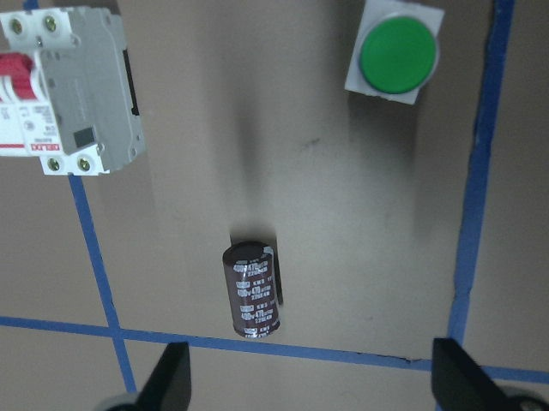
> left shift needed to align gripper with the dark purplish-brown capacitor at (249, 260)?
Yes
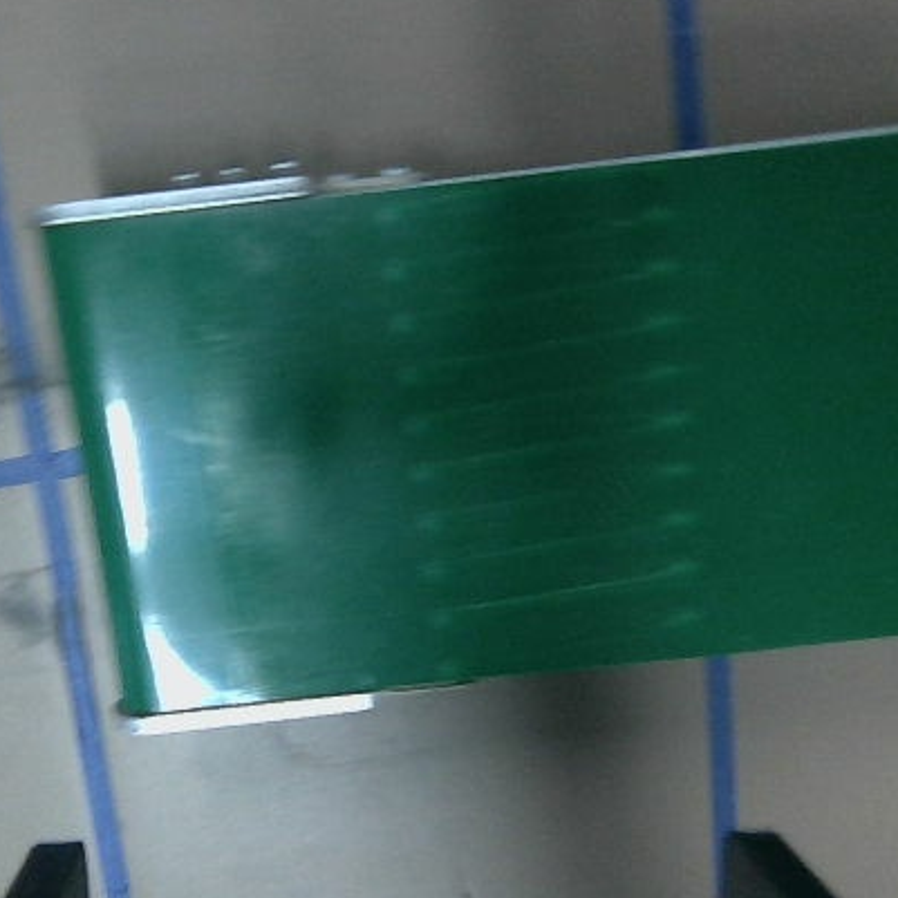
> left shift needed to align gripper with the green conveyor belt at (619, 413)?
No
